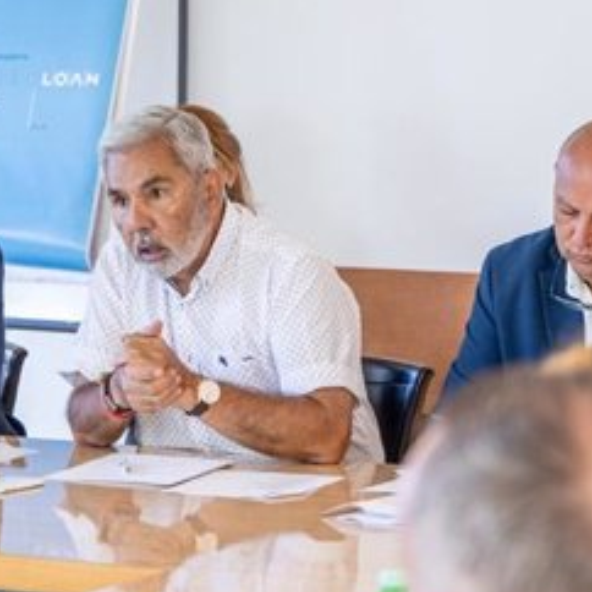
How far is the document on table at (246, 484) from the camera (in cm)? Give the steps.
Edge pixels: (171, 488), (341, 477)
True span ≈ 28.4 cm
Apparent span = √((341 − 171)² + (488 − 477)²) = 170 px
Focal length ≈ 2310 px
Depth = focal length × true span ÷ apparent span = 2310 × 28.4 ÷ 170 = 385.9 cm
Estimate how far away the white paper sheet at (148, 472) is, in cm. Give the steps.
Edge pixels: (61, 470), (219, 469)
True span ≈ 27.3 cm
Apparent span = √((219 − 61)² + (470 − 469)²) = 158 px
Depth = focal length × true span ÷ apparent span = 2310 × 27.3 ÷ 158 = 399.1 cm
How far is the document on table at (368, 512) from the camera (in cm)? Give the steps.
Edge pixels: (328, 518), (399, 509)
True span ≈ 11.0 cm
Apparent span = √((399 − 328)² + (518 − 509)²) = 72 px
Depth = focal length × true span ÷ apparent span = 2310 × 11.0 ÷ 72 = 352.9 cm
